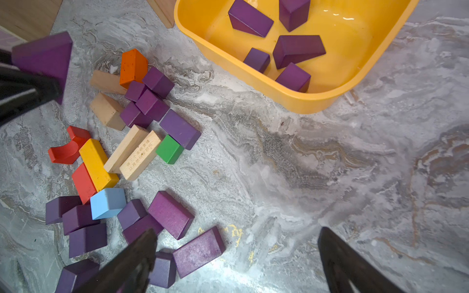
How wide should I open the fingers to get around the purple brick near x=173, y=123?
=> Approx. 2.9 cm
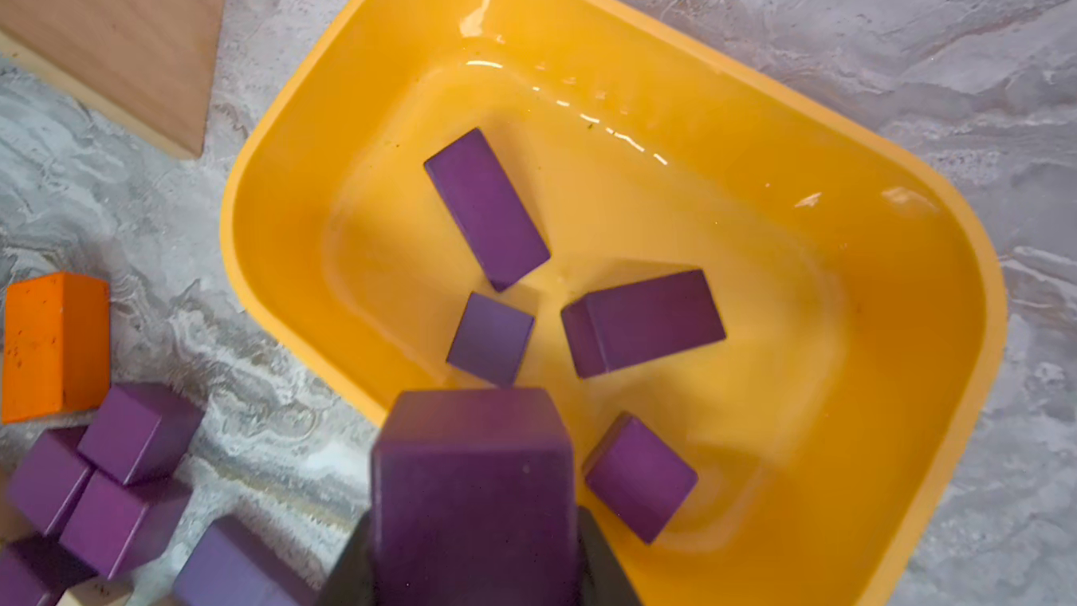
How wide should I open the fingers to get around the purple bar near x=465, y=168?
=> Approx. 2.9 cm
